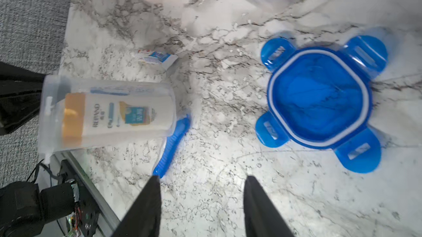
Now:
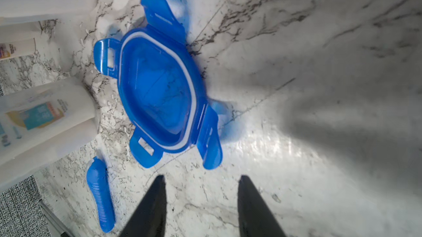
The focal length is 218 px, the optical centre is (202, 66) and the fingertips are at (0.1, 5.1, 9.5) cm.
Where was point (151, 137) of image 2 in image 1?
[286, 126]
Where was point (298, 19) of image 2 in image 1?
out of view
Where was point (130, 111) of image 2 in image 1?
[271, 100]
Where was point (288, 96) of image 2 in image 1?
out of view
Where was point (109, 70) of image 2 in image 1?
[268, 62]
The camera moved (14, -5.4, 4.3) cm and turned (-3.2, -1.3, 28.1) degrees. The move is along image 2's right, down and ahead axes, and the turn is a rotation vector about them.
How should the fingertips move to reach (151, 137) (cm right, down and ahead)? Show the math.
Match in image 1: (286, 126)
Lens distortion: small
With the camera's turn undone = (286, 126) rotated by (3.2, 1.3, -28.1) degrees = (306, 66)
Shift in x = 306 - 151 = 155 px
Pixels from centre = 306 - 202 = 104 px
Depth = (focal length * move right - pixels from centre * move ahead) / shift = (218 * 14 - 104 * 4.3) / 155 = (3052 - 447.2) / 155 = 2604.8 / 155 = 16.8 cm
Right of the camera ~ -4.0 cm
Down from the camera ~ 5.1 cm
Offset = (right, down, depth) - fingertips = (-4.0, 5.1, 16.8) - (0.1, 5.1, 9.5) = (-4.1, 0.0, 7.3) cm
Would closing now pinch that exact spot? no
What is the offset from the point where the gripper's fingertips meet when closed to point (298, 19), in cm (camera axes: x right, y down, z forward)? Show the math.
Match in image 1: out of view, so can't triangulate
Estimated depth ~ 9.2 cm
Right of the camera ~ 4.0 cm
Down from the camera ~ -1.8 cm
Offset = (right, down, depth) - fingertips = (4.0, -1.8, 9.2) - (0.1, 5.1, 9.5) = (3.9, -6.9, -0.3) cm
Would closing now pinch that exact spot? no
